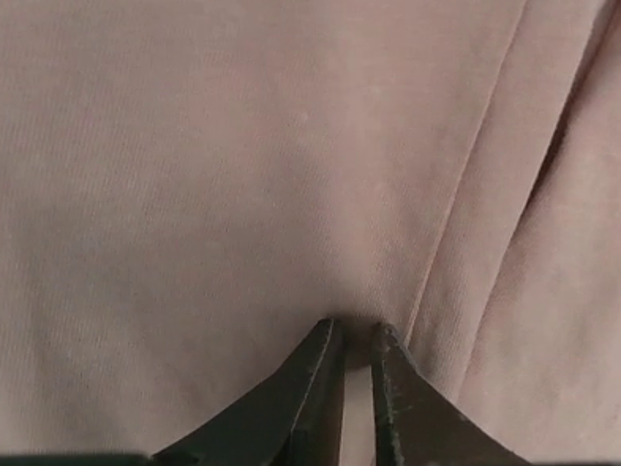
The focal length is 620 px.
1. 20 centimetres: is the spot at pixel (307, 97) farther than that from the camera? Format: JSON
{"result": false}
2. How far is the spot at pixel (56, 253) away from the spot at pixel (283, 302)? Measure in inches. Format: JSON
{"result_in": 1.9}
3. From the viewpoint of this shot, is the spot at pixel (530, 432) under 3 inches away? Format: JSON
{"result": false}
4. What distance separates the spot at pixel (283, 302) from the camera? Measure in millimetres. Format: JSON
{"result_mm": 145}
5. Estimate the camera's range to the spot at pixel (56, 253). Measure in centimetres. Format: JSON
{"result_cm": 12.9}
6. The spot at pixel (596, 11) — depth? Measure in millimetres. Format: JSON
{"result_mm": 136}
